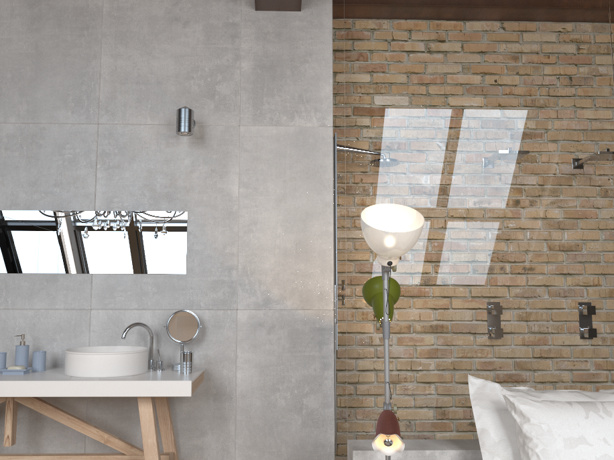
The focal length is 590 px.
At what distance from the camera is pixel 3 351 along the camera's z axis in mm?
3440

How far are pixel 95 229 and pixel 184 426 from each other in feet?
4.20

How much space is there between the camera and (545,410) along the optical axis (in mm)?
2423

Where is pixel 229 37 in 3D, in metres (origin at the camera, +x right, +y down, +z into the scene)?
(-0.49, -1.21, 3.72)

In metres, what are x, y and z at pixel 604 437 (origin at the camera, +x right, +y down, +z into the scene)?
(1.16, 0.81, 2.35)

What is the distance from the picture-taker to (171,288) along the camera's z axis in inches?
139

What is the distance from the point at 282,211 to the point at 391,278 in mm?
1054

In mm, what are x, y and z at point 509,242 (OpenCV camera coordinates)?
(1021, 61, 3021)

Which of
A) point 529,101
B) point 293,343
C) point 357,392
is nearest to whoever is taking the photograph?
point 357,392

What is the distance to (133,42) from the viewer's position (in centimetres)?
369

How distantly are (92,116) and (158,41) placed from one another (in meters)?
0.62

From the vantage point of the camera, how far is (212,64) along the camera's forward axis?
3699 millimetres

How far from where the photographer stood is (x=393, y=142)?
3049 mm

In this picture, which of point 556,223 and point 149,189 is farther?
point 149,189

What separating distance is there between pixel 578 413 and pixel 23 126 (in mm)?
3352

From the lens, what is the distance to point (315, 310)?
11.7ft

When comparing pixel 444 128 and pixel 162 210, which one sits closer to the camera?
pixel 444 128

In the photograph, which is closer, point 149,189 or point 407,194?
point 407,194

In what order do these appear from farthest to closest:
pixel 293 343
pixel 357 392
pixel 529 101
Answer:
pixel 293 343 > pixel 529 101 > pixel 357 392

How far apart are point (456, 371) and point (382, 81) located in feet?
4.96

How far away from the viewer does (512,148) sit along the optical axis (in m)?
3.08

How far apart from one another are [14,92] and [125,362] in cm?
184

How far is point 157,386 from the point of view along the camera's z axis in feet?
9.56
